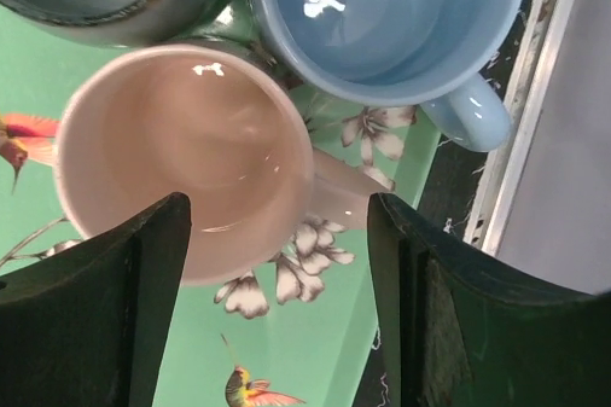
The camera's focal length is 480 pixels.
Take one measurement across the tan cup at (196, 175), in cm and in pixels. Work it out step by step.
Real span ≈ 8.3 cm
Endpoints: (97, 74), (274, 254)
Span in the image = sqrt((274 - 97)^2 + (254 - 74)^2) = 252 px
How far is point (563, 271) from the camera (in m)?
0.260
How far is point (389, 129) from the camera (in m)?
0.259
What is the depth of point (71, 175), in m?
0.160
